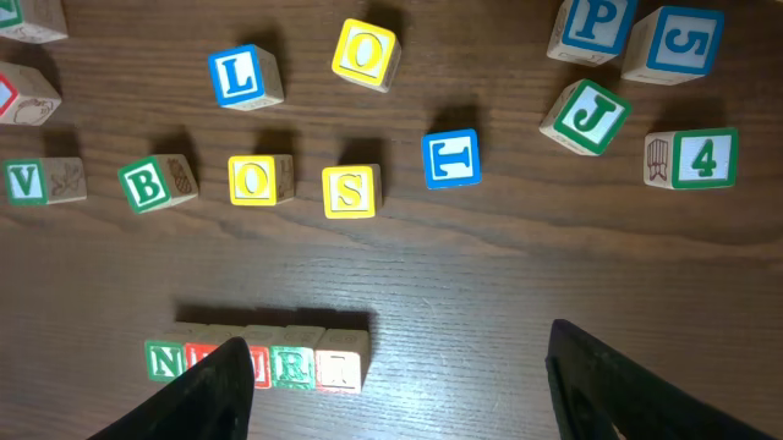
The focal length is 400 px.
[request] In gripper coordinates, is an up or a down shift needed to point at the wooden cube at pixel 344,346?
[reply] Down.
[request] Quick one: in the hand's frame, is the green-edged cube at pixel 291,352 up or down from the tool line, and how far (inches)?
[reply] 4.5 inches down.
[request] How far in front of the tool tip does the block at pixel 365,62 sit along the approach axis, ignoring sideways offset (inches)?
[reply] Approximately 6.4 inches.
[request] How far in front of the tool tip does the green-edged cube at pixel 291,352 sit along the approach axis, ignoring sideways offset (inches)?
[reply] Approximately 4.9 inches.
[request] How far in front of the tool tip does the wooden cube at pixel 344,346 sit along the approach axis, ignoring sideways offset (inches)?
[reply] Approximately 5.0 inches.
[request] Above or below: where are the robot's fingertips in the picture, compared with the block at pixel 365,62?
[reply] Below.
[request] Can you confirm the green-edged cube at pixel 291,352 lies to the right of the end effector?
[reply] No.
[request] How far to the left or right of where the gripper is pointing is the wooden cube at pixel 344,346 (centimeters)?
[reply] 2.9 centimeters left.
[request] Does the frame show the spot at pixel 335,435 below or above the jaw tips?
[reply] Below.
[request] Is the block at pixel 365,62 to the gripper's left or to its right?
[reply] Left.
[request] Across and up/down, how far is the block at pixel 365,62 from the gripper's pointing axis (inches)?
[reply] 0.5 inches left and 2.3 inches up.
